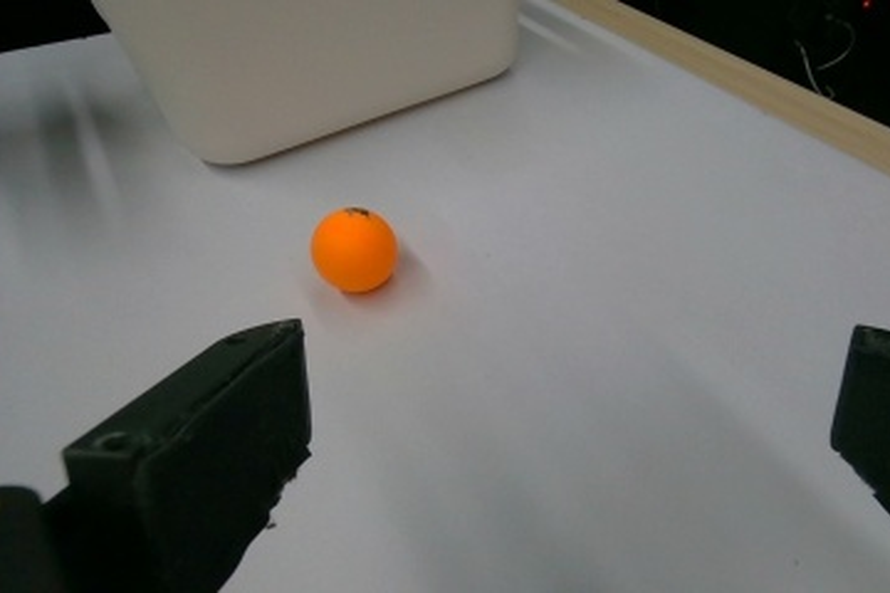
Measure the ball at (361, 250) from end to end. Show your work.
True span ≈ 3.9 cm
Opposite edges: (310, 250), (396, 250)
Apparent span = 396 − 310 = 86 px
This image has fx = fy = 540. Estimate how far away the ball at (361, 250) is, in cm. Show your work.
Distance = focal length × true span ÷ apparent span = 540 × 3.9 ÷ 86 = 24.5 cm
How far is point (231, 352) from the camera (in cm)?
6.8
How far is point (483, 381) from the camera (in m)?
0.234
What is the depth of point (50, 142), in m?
0.352
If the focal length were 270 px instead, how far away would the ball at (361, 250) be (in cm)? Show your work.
Distance = focal length × true span ÷ apparent span = 270 × 3.9 ÷ 86 = 12.2 cm
